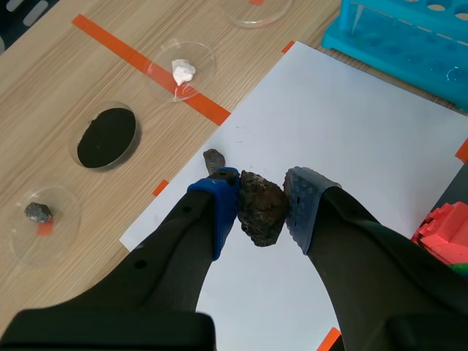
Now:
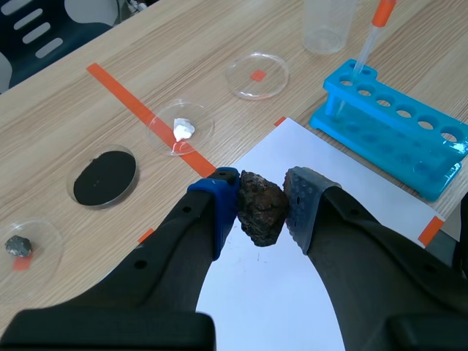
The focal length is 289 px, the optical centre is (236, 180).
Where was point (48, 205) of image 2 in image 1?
[59, 170]
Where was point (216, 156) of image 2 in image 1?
[221, 95]
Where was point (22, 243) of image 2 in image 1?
[40, 209]
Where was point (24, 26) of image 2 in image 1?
out of view
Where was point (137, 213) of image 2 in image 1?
[147, 166]
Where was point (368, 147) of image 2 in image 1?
[392, 60]
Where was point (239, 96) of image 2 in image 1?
[240, 26]
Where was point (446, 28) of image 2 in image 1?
out of view
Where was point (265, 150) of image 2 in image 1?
[274, 81]
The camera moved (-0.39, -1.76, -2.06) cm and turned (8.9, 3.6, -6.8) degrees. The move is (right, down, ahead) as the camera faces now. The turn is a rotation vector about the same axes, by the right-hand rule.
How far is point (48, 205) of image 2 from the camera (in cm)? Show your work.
In image 1: (59, 170)
Lens distortion: small
Corrected for the turn = (59, 170) rotated by (-8.9, -3.6, 6.8) degrees = (33, 192)
Shift in x = 33 - 48 = -15 px
Pixels from centre = 33 - 236 = -203 px
Depth = (focal length * move right - pixels from centre * move ahead) / shift = (289 * (-0.39) - (-203) * (-2.06)) / (-15) = (-112.71 - 418.18) / (-15) = -530.89 / (-15) = 35.4 cm
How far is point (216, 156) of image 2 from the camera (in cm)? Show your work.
In image 1: (221, 95)
Lens distortion: small
Corrected for the turn = (221, 95) rotated by (-8.9, -3.6, 6.8) degrees = (211, 139)
Shift in y = 139 - 156 = -17 px
Pixels from centre = 139 - 180 = -41 px
Depth = (focal length * move down - pixels from centre * move ahead) / shift = (289 * (-1.76) - (-41) * (-2.06)) / (-17) = (-508.64 - 84.46) / (-17) = -593.1 / (-17) = 34.9 cm
